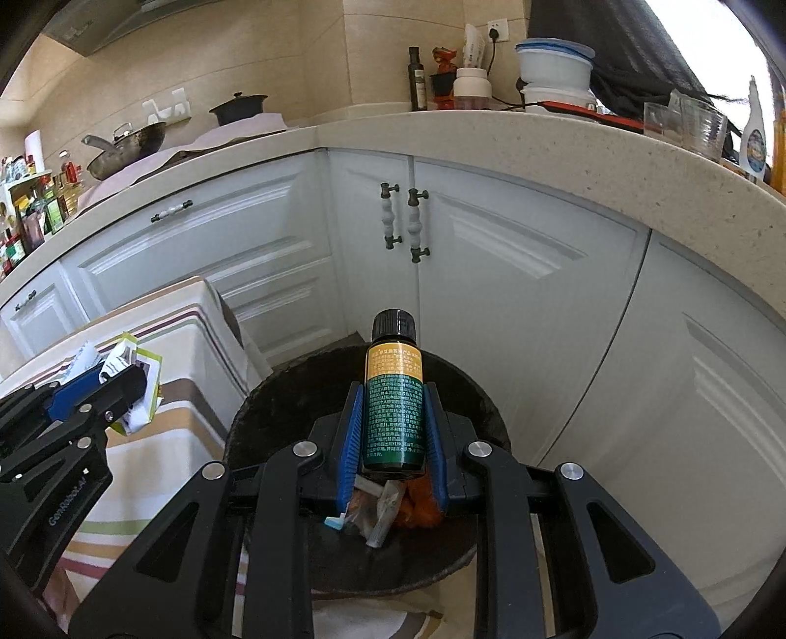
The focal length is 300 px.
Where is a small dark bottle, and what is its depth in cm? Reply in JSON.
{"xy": [394, 440], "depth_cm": 9.5}
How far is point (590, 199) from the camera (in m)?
0.180
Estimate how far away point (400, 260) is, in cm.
55.9
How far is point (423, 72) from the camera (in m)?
0.675
